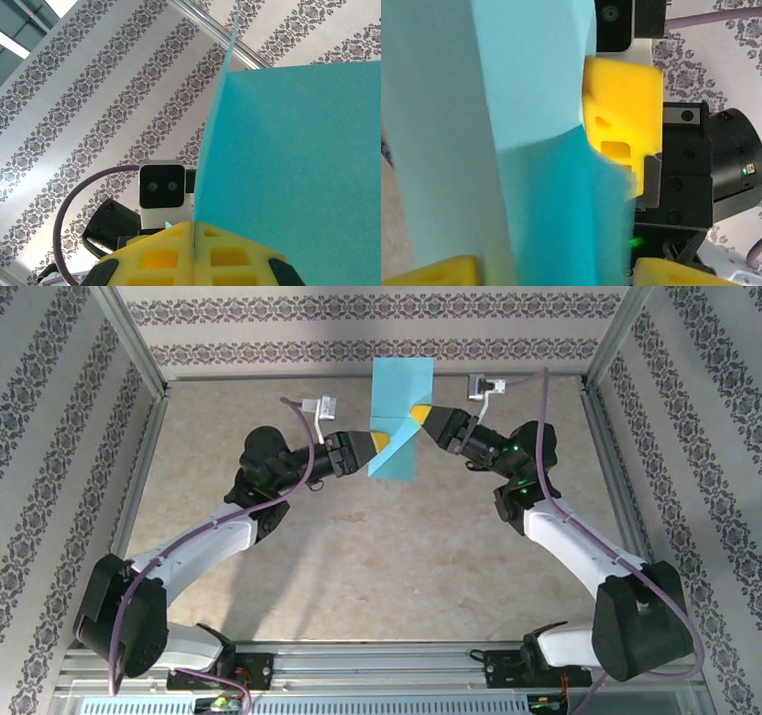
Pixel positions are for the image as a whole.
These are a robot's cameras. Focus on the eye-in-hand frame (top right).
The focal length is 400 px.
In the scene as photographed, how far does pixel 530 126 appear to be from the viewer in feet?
0.304

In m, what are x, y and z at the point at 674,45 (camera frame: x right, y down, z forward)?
(0.159, -0.151, 0.621)

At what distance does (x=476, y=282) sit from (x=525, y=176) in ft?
0.083

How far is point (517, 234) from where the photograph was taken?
8.8 centimetres

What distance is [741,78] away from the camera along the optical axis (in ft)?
2.038

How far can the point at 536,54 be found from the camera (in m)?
0.092

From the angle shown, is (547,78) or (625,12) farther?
(625,12)

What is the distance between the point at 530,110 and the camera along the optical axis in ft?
0.303

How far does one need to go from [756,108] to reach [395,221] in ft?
1.883

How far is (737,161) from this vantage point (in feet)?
0.864

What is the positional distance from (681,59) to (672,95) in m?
0.056

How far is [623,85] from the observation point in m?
0.132

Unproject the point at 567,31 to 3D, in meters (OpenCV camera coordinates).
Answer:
(-0.001, -0.028, 0.100)

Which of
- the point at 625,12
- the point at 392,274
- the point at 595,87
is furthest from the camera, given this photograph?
the point at 392,274

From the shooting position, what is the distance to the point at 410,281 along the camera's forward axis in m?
0.077

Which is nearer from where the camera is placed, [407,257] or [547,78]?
[547,78]

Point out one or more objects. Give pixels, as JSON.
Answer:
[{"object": "paper", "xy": [468, 87]}]
